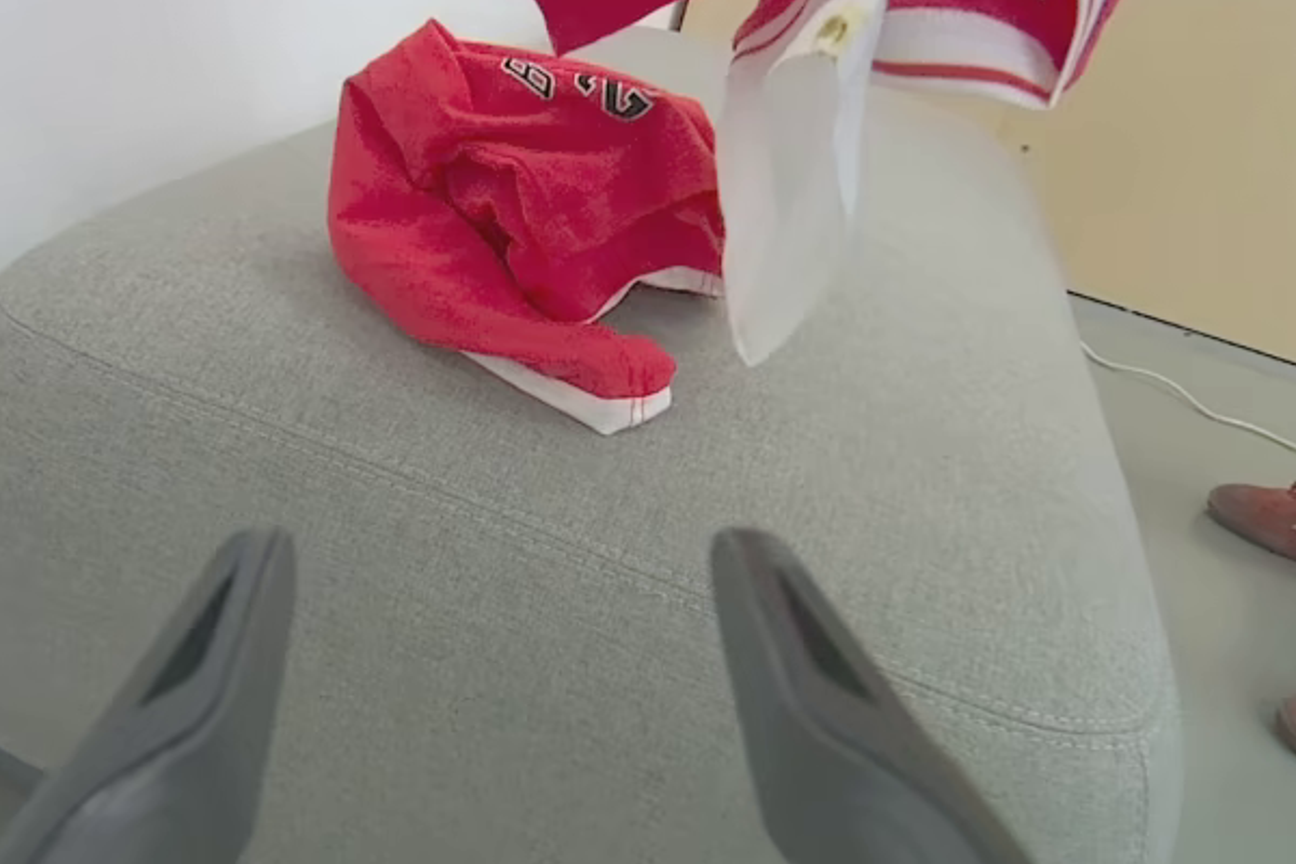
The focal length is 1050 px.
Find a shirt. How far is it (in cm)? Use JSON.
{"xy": [504, 178], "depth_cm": 40.9}
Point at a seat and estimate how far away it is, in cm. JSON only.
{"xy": [549, 592], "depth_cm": 38.3}
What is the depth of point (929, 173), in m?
0.849
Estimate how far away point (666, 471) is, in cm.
39.9
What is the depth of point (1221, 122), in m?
1.714
